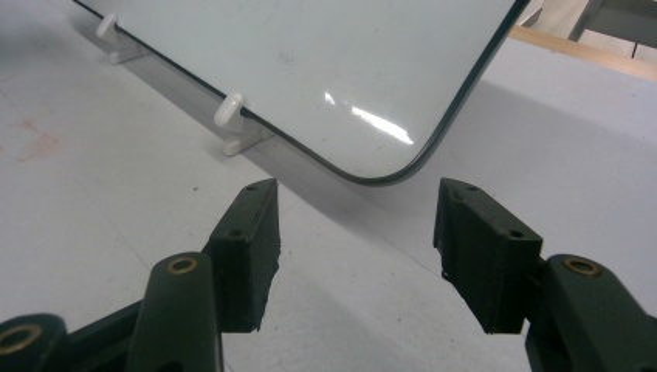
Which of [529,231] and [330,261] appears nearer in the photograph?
[529,231]

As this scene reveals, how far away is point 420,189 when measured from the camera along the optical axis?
20.2 centimetres

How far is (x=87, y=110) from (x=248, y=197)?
0.227 meters

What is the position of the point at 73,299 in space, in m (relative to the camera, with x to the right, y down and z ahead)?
(-0.115, 0.052, 0.151)

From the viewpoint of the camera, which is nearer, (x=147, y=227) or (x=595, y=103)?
(x=147, y=227)

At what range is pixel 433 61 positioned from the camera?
0.157m

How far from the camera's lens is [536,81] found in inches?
11.53

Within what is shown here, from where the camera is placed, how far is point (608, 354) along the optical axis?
4.8cm

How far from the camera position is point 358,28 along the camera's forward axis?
177 mm

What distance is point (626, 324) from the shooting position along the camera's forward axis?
0.173 ft

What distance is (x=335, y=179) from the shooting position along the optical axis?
0.676 feet

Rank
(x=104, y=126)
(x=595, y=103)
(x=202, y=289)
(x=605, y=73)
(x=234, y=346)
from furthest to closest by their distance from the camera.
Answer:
(x=605, y=73), (x=595, y=103), (x=104, y=126), (x=234, y=346), (x=202, y=289)

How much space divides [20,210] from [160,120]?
3.78 inches

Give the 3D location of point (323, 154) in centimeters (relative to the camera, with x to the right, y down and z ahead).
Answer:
(-0.2, -1.6, 17.4)

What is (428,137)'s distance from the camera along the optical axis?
0.499 feet

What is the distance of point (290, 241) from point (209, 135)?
104 millimetres

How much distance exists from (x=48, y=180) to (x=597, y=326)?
0.838ft
